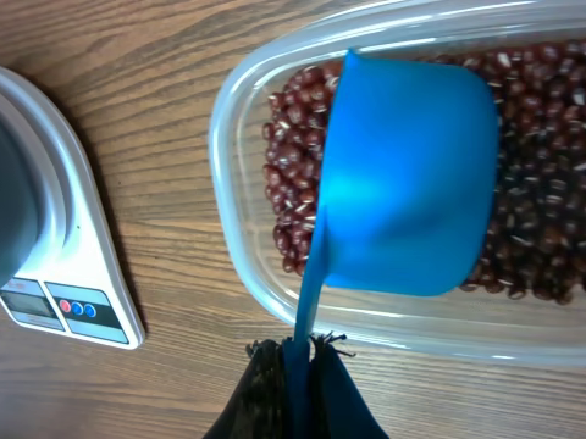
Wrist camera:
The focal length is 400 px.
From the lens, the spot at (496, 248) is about 145 millimetres away.
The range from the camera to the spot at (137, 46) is 233 millimetres.
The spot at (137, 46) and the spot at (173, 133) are 53 millimetres apart.
